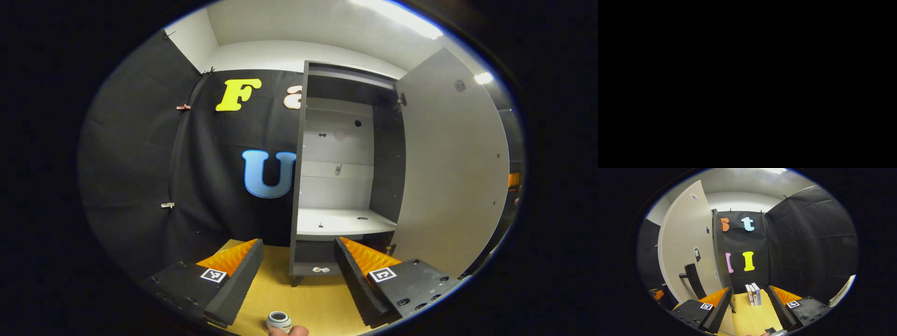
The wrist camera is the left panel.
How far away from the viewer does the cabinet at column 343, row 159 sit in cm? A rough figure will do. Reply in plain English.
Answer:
The distance between the lens and the cabinet at column 343, row 159 is 65 cm.
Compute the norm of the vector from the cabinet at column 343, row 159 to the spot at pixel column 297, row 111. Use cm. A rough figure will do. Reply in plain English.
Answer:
The distance from the cabinet at column 343, row 159 to the spot at pixel column 297, row 111 is 46 cm.
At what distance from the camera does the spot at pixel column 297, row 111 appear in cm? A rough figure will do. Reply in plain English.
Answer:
Measured from the camera, the spot at pixel column 297, row 111 is 85 cm away.
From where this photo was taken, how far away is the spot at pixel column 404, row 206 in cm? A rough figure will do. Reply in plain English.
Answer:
Relative to the camera, the spot at pixel column 404, row 206 sits at a depth of 38 cm.
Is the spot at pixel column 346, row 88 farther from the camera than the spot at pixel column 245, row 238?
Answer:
no
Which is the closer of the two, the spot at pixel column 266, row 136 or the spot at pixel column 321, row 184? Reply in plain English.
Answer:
The nearer to the camera, of the spot at pixel column 266, row 136 and the spot at pixel column 321, row 184, is the spot at pixel column 321, row 184.
